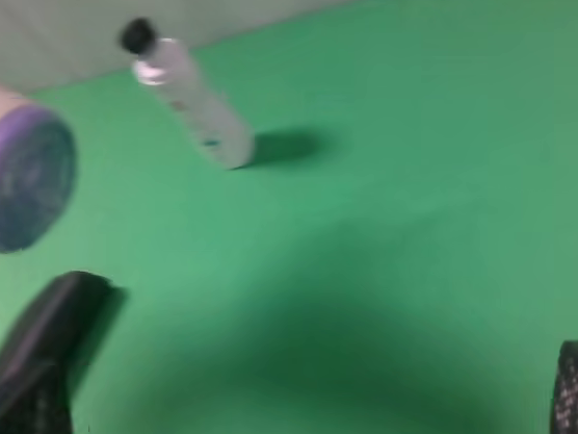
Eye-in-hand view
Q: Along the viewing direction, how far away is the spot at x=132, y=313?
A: approximately 20.0 inches
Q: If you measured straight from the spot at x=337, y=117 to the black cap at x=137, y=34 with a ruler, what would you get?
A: approximately 7.5 inches
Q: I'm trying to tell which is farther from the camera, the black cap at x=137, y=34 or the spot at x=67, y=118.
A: the spot at x=67, y=118
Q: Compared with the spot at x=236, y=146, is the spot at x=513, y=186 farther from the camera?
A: no
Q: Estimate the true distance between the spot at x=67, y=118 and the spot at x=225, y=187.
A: approximately 9.7 inches
